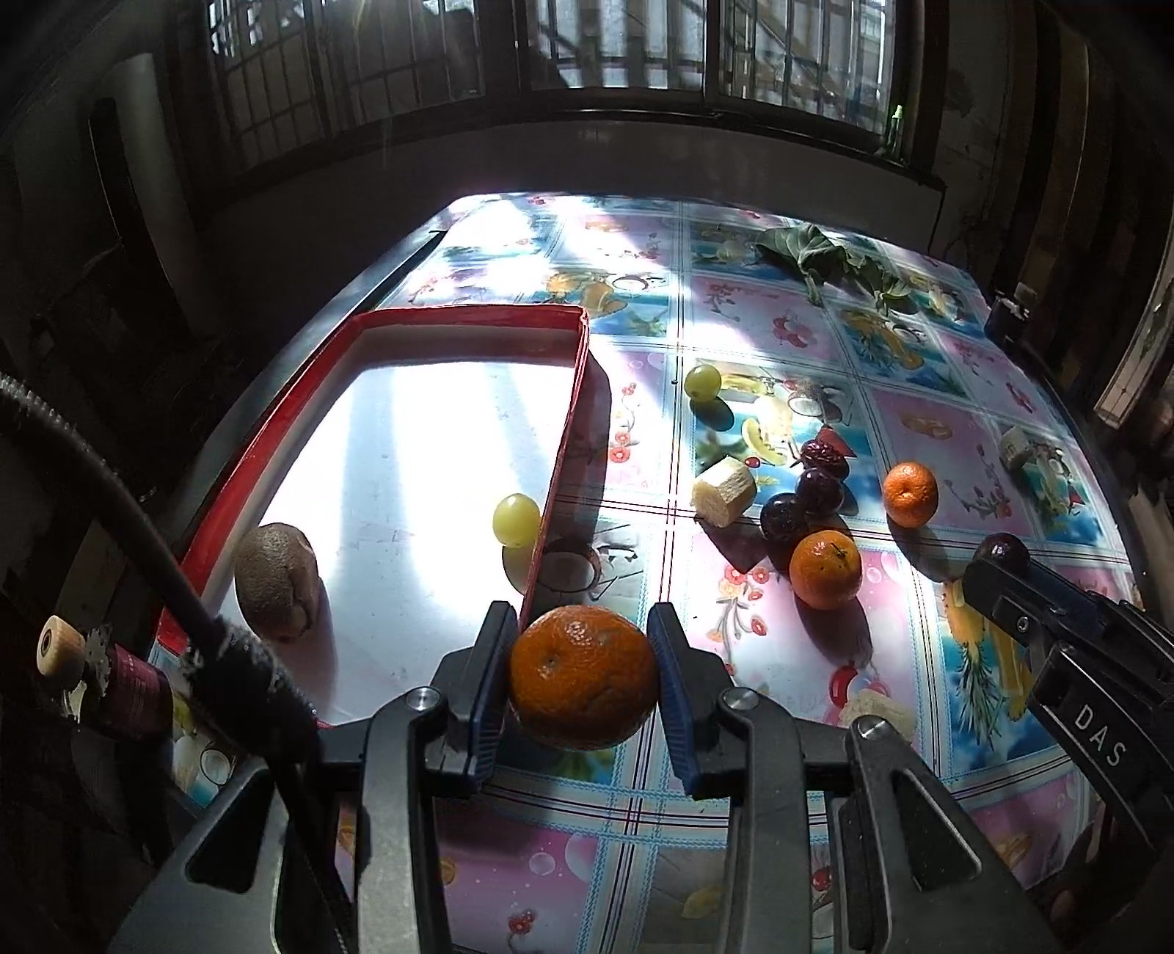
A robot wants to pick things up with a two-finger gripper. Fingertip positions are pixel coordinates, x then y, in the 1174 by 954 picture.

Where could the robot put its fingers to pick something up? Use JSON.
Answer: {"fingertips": [[672, 387], [729, 398]]}

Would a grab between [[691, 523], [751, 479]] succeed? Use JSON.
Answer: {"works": true}

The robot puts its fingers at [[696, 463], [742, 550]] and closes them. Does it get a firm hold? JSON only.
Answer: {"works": true}

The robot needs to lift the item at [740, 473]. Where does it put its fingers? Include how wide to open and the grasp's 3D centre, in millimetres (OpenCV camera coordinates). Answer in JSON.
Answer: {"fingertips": [[674, 484], [770, 514]], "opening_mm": 53, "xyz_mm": [72, 2, 225]}

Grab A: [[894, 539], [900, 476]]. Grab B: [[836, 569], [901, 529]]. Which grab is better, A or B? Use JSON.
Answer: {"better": "A", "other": "finger_hits_object"}

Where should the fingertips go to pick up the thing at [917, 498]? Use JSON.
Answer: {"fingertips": [[881, 468], [917, 549]]}

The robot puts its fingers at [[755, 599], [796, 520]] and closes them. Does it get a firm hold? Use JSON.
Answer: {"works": false, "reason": "slips"}

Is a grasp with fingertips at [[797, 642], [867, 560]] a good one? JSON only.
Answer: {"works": true}

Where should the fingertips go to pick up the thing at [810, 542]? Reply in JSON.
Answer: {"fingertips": [[773, 542], [859, 621]]}

